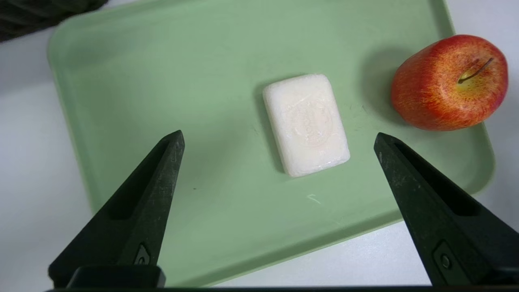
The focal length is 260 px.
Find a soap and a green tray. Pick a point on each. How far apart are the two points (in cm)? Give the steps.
Soap: at (298, 97), depth ~ 23.0 cm
Green tray: at (166, 64), depth ~ 25.0 cm
Difference in the image plane ~ 12.8 cm
Depth difference = 25.0 - 23.0 = 2.0 cm
Distance = sqrt(difference in the image plane**2 + depth difference**2) = sqrt(12.8**2 + 2.0**2) = 13.0 cm
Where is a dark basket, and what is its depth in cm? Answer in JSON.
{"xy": [27, 15], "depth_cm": 21.2}
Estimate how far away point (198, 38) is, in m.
0.254
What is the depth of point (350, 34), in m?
0.265
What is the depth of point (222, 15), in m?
0.257
